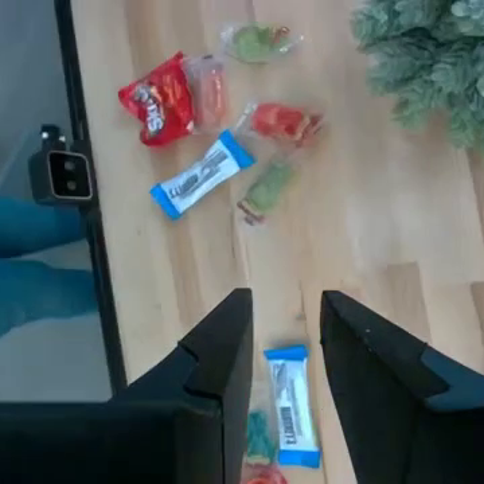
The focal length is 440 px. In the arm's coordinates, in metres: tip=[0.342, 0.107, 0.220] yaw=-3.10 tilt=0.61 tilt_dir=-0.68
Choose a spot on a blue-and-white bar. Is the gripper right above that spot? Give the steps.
Blue-and-white bar: pixel (292, 404)
Spot straight below the gripper: (419, 273)
Offset right in the picture ~ -0.093 m
Offset up in the picture ~ -0.102 m
Picture right, in the arm's axes = (cos(yaw), sin(yaw)) = (cos(-3.10), sin(-3.10)) = (-0.999, -0.042)
Picture up, in the arm's axes = (-sin(yaw), cos(yaw)) = (0.042, -0.999)
Move = offset right * picture right + offset up * picture up = -0.093 * (-0.999, -0.042) + (-0.102) * (0.042, -0.999) = (0.089, 0.106) m
Goal = tip + move = (0.342, 0.107) + (0.089, 0.106) = (0.431, 0.213) m
Length of the move = sqrt(0.089**2 + 0.106**2) = 0.138 m
Lined up (within 0.02 m)? 0.138 >= 0.02, so no
